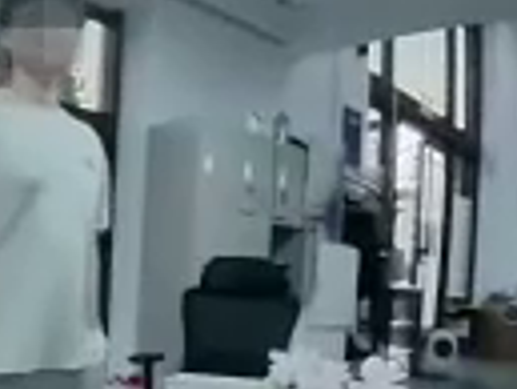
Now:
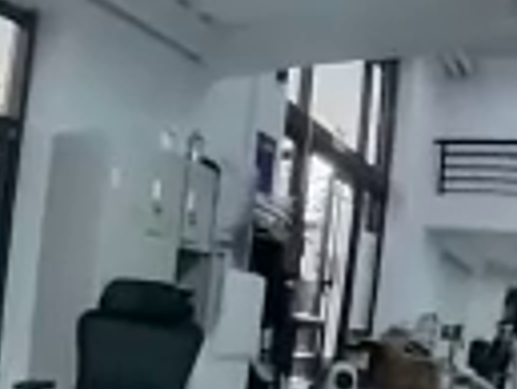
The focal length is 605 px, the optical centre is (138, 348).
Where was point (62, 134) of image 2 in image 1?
[155, 124]
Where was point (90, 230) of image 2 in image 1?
[187, 212]
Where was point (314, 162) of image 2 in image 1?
[402, 131]
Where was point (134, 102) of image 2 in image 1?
[221, 88]
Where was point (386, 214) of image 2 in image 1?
[480, 178]
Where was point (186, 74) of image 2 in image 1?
[269, 56]
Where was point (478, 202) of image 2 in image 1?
out of view
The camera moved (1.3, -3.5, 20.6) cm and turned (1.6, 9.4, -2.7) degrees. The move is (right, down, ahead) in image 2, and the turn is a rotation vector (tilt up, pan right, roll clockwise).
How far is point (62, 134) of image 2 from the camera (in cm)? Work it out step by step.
Same point in image 1: (155, 124)
Lens distortion: too large to triangulate
Depth by eye ~ 289.6 cm
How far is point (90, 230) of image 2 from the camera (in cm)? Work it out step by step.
Same point in image 1: (187, 212)
Lens distortion: small
Corrected for the turn = (187, 212) rotated by (-1.6, -9.4, 2.7) degrees = (93, 230)
Shift in x = 93 - 90 = 3 px, too small to triangulate
Depth by eye ~ 278.4 cm
